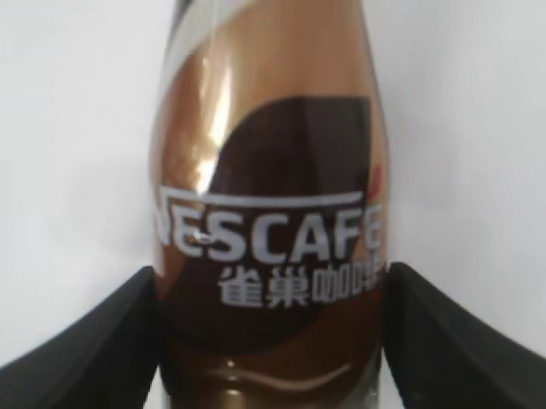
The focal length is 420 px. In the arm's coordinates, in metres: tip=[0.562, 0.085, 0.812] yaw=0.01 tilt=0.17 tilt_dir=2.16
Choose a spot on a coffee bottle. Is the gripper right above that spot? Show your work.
Coffee bottle: at (270, 161)
Going straight down, the gripper lands at: (270, 276)
Offset right in the picture ≈ 0.002 m
Offset up in the picture ≈ 0.042 m
Picture right, in the arm's axes = (cos(yaw), sin(yaw)) = (cos(0.01), sin(0.01)) = (1.000, 0.010)
Picture up, in the arm's axes = (-sin(yaw), cos(yaw)) = (-0.010, 1.000)
Move = offset right × picture right + offset up × picture up = 0.002 × (1.000, 0.010) + 0.042 × (-0.010, 1.000) = (0.002, 0.042) m
Goal = tip + move = (0.562, 0.085) + (0.002, 0.042) = (0.564, 0.127) m
Distance to move = √(0.002² + 0.042²) = 0.042 m
Lined up (within 0.02 m)? 0.042 ≥ 0.02, so no
